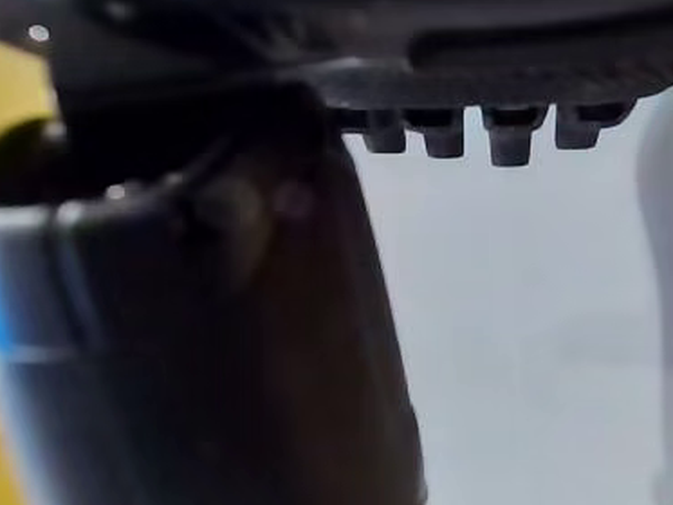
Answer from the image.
Determine whether the surface at (379, 460) is positioned at a distance of less than 10 centimetres from the camera. -> yep
Compute the norm of the vector from the surface at (379, 460) to the surface at (304, 415). In cm, please. Use a full sentence. -> The segment joining the surface at (379, 460) and the surface at (304, 415) has a length of 1.6 centimetres.
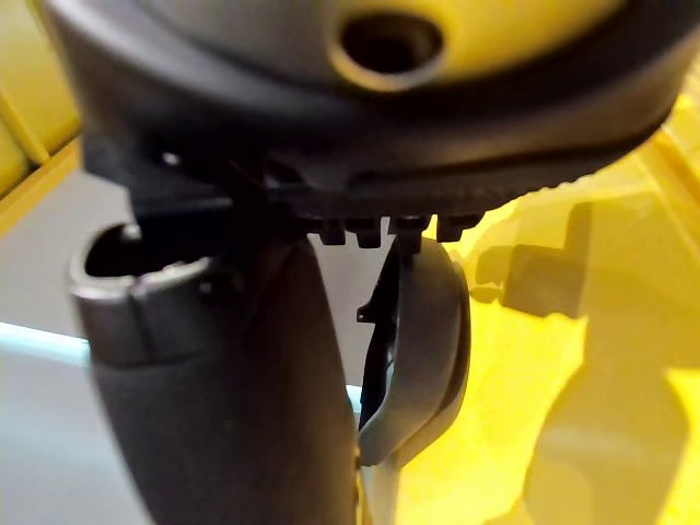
Determine whether the surface at (476, 218) is positioned at a distance of less than 20 centimetres from the camera. -> yep
Compute the norm of the vector from the surface at (281, 370) to the surface at (381, 206). In cm, please. Use a full sentence. -> The segment joining the surface at (281, 370) and the surface at (381, 206) has a length of 3.5 centimetres.
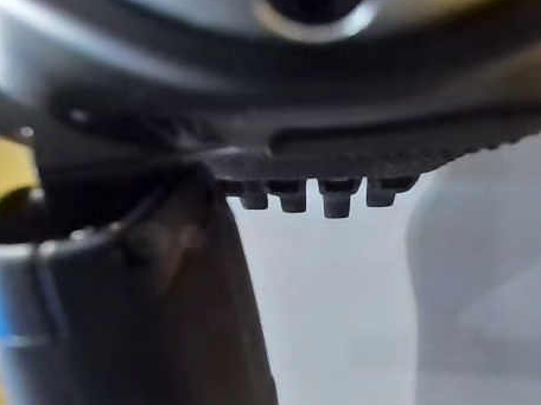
Determine whether the surface at (473, 36) is positioned at a distance of less than 2 centimetres from the camera. -> nope
Compute the norm of the vector from the surface at (189, 79) to the surface at (173, 103). In cm, please. Use a full sentence. -> The segment joining the surface at (189, 79) and the surface at (173, 103) has a length of 0.4 centimetres.
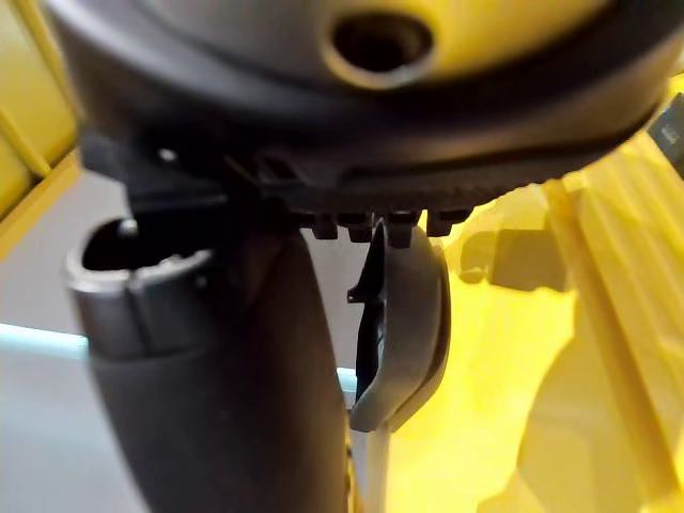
Determine whether the surface at (438, 185) is positioned at a distance of less than 9 centimetres from the camera. -> yep
Compute the norm of the vector from the surface at (438, 185) to the surface at (124, 121). In cm, please. Use a full sentence. -> The segment joining the surface at (438, 185) and the surface at (124, 121) has a length of 5.3 centimetres.
